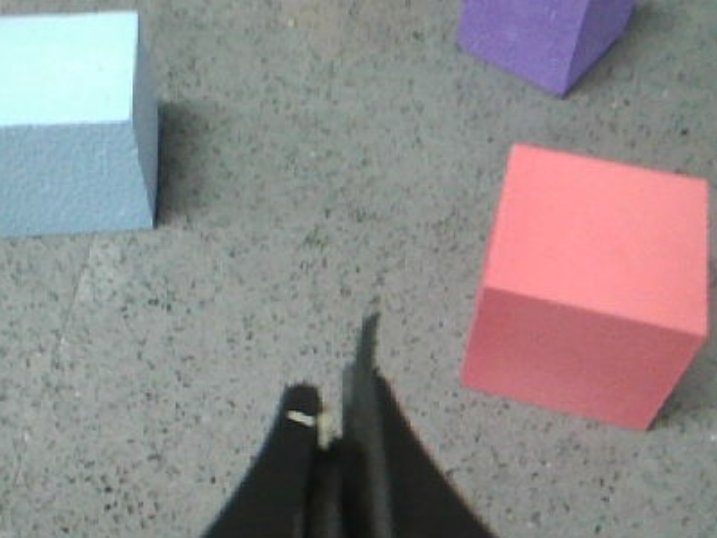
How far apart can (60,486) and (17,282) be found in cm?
8.3

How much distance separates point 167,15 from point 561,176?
8.91 inches

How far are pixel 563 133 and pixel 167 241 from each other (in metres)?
0.172

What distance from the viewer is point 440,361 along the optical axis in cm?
30.7

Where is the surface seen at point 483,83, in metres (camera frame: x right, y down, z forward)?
(0.056, -0.083, 0.394)

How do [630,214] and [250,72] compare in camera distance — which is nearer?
[630,214]

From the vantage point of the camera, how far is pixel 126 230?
1.108 feet

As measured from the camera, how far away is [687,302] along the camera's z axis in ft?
0.830

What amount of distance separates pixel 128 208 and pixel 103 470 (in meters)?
0.098

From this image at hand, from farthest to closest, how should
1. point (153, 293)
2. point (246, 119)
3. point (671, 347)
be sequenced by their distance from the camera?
point (246, 119), point (153, 293), point (671, 347)

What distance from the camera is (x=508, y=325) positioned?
0.266 metres

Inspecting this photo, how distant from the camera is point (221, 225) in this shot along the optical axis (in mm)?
340

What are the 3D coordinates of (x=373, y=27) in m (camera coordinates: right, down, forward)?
(0.007, -0.115, 0.415)

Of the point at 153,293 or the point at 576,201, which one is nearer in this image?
the point at 576,201

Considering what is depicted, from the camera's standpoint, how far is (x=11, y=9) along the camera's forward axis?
0.413 metres

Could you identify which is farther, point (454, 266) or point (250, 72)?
point (250, 72)

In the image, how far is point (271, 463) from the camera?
92mm

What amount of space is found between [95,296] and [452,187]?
14.5 centimetres

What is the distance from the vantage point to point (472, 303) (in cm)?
32.2

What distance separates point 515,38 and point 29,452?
0.835 ft

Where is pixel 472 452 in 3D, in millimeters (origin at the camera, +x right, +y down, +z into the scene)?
(36, 58, 288)

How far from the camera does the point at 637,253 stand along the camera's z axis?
0.862 feet

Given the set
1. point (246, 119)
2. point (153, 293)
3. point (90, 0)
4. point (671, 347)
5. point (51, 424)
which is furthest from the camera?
point (90, 0)
